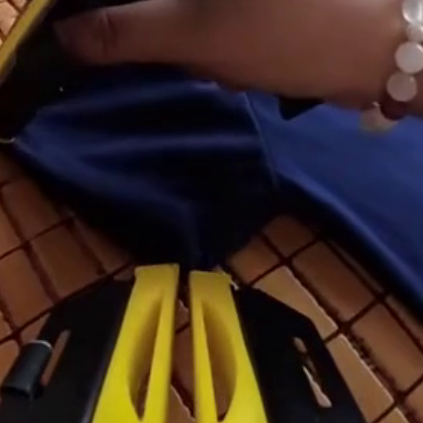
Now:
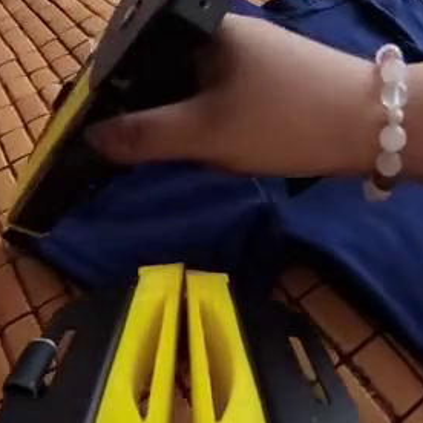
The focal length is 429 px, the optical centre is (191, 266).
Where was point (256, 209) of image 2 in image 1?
[243, 154]
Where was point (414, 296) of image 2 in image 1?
[416, 258]
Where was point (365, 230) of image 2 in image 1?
[363, 184]
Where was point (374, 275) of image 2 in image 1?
[374, 233]
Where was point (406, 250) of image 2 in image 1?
[407, 208]
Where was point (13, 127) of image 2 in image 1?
out of view
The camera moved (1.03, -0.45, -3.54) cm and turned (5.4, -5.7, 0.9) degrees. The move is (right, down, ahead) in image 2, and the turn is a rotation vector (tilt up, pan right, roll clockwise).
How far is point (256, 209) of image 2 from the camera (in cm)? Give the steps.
Match in image 1: (243, 154)
Lens distortion: small
Without the rotation = (243, 154) rotated by (-5.4, 5.7, -0.9) degrees = (284, 194)
Parallax in x = 284 - 256 = 28 px
Pixels from centre = 284 - 191 = 93 px
Depth = (focal length * move right - pixels from centre * move ahead) / parallax = (429 * 1.03 - 93 * (-3.54)) / 28 = (441.87 - (-329.22)) / 28 = 771.09 / 28 = 27.5 cm
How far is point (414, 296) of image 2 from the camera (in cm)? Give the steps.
Match in image 1: (416, 258)
Lens distortion: too large to triangulate
Depth by eye ~ 24.0 cm
